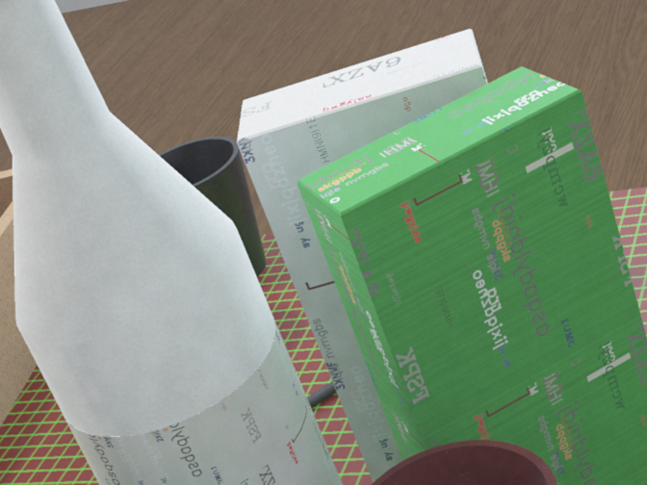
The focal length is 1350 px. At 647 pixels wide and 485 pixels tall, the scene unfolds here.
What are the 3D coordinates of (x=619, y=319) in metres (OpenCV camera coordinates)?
(0.107, 0.028, 0.491)

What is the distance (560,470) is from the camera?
50.3 centimetres

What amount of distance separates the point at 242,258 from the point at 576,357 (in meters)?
0.14

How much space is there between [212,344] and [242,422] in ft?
0.10

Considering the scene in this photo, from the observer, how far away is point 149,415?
0.41m

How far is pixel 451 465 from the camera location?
450 mm

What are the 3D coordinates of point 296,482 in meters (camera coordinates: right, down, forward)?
(-0.009, 0.079, 0.441)

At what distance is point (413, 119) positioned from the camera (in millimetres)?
491

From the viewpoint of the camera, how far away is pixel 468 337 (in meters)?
0.47

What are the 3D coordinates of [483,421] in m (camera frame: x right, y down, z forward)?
(0.057, 0.064, 0.481)

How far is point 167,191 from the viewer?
407mm

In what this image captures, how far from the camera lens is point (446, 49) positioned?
0.50 metres

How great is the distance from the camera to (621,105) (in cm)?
274.5

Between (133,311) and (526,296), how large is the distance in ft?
0.48

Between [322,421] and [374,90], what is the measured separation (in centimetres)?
21.6

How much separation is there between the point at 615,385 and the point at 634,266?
19.2 centimetres

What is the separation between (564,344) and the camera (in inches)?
19.07
